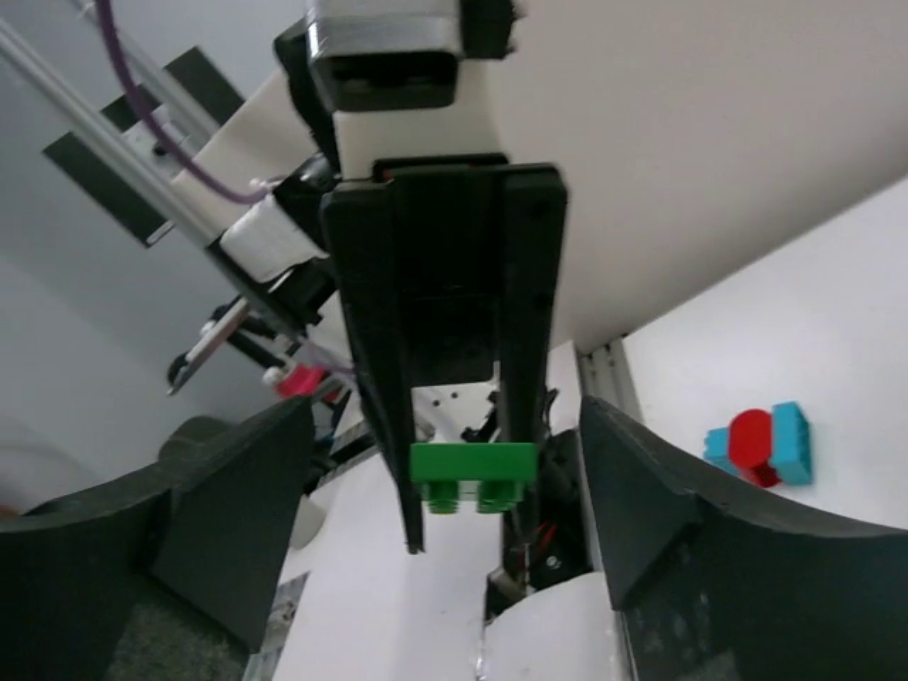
From the hand's current position, the dark green lego is to the right.
